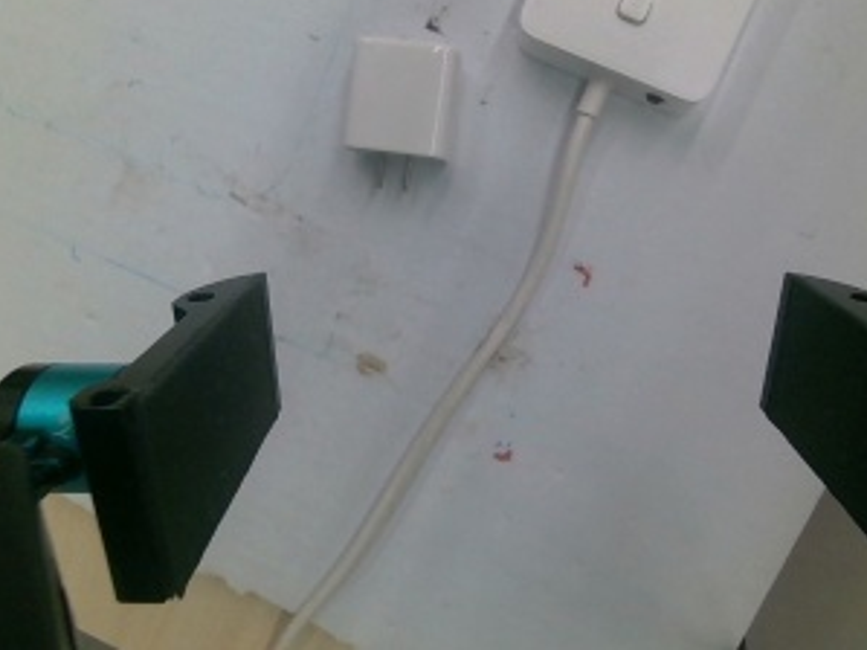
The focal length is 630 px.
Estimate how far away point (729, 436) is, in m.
0.301
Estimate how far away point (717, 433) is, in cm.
30.1
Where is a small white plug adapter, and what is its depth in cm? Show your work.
Location: (401, 91)
Edge pixels: (397, 152), (410, 43)
Size in pixels = sqrt((410 - 397)^2 + (152 - 43)^2) = 110 px
Actual size: about 4.8 cm
Distance = focal length * actual size / size in pixels = 630 * 4.8 / 110 = 27.5 cm
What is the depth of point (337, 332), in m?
0.317
